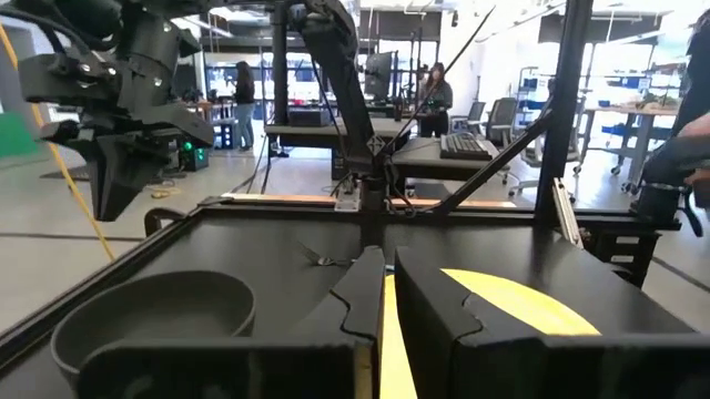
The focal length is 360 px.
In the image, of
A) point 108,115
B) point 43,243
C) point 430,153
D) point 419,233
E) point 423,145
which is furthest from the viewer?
point 43,243

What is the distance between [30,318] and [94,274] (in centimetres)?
9.4

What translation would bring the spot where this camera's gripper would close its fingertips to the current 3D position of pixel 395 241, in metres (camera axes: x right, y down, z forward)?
(0.057, 0.049, 0.529)

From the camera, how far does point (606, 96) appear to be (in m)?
4.192

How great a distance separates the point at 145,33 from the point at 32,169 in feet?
18.504

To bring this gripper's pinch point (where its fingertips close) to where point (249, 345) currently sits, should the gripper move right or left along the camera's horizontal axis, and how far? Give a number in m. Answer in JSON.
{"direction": "left", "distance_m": 0.021}

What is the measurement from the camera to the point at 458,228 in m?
0.698

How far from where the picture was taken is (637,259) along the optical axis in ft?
2.459

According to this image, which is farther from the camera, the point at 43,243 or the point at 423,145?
the point at 43,243

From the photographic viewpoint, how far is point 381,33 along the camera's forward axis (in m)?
4.210

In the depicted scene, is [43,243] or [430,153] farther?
[43,243]

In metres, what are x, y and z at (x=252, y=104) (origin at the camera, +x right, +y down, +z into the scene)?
(-1.382, -1.286, 4.698)

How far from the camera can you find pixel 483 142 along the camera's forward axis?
127.8 cm

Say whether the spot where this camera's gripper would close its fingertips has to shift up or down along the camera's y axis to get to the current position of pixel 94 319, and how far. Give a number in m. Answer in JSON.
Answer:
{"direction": "down", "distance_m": 0.086}

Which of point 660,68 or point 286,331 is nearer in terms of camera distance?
point 286,331

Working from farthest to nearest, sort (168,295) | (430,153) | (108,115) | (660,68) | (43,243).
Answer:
1. (660,68)
2. (43,243)
3. (430,153)
4. (168,295)
5. (108,115)

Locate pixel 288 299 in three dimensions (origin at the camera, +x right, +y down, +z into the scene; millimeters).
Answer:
(-88, 124, 457)

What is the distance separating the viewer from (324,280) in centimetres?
50.3

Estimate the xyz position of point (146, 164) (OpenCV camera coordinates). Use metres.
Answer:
(-0.208, -0.038, 0.351)

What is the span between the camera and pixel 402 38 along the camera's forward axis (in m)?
4.158

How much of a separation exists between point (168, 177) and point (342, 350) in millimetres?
4479

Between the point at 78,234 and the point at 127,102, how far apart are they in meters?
3.035

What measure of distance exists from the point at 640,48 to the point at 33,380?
5.483m

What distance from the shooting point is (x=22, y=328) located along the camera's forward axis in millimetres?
365

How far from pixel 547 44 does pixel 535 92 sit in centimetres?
52.2

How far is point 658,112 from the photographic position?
127.74 inches

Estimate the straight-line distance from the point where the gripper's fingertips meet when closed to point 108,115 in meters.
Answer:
0.341
